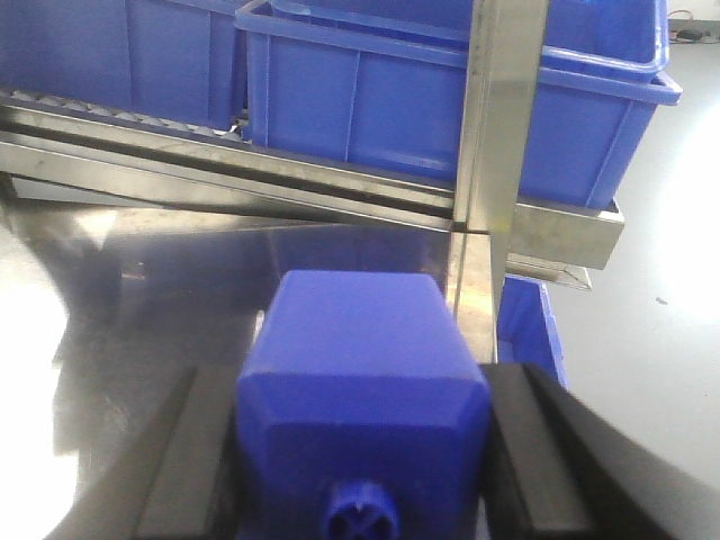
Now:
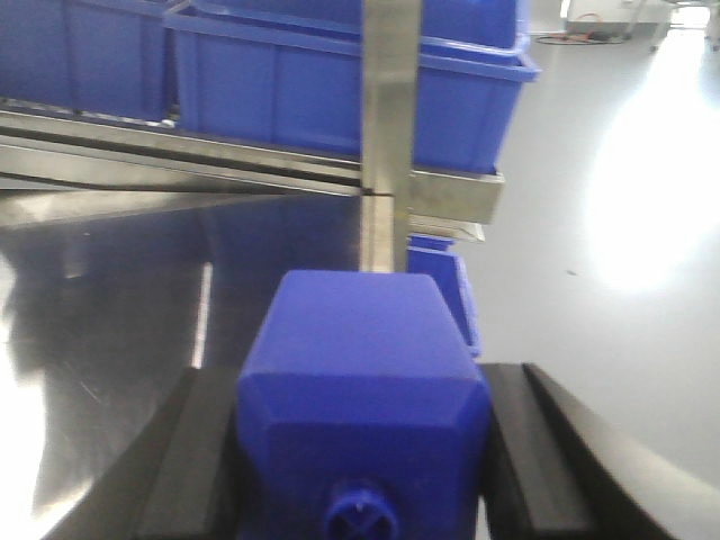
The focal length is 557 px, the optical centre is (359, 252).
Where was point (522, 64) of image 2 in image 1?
[661, 83]
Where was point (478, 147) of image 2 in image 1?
[595, 178]
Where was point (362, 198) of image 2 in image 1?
[452, 232]
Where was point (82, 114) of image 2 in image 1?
[143, 120]
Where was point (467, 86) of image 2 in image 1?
[590, 105]
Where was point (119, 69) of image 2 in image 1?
[186, 72]
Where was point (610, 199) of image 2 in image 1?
[704, 219]
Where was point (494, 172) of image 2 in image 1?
[612, 209]
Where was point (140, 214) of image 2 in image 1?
[199, 241]
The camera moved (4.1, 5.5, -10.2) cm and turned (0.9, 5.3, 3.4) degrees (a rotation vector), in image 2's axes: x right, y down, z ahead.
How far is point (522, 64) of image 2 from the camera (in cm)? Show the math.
Same point in image 1: (661, 83)
Lens distortion: small
Without the rotation = (661, 83) rotated by (-0.9, -5.3, -3.4) degrees = (587, 84)
Parallax in x = 587 − 522 = 65 px
Pixels from centre = 587 − 359 = 228 px
Depth = (focal length × move right − pixels from centre × move ahead) / parallax = (557 × 4.1 − 228 × (-10.2)) / 65 = (2283.7 − (-2325.6)) / 65 = 4609.3 / 65 = 70.9 cm
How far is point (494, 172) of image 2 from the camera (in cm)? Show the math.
Same point in image 1: (612, 209)
Lens distortion: small
Without the rotation = (612, 209) rotated by (-0.9, -5.3, -3.4) degrees = (549, 206)
Parallax in x = 549 − 494 = 55 px
Pixels from centre = 549 − 359 = 190 px
Depth = (focal length × move right − pixels from centre × move ahead) / parallax = (557 × 4.1 − 190 × (-10.2)) / 55 = (2283.7 − (-1938)) / 55 = 4221.7 / 55 = 76.8 cm
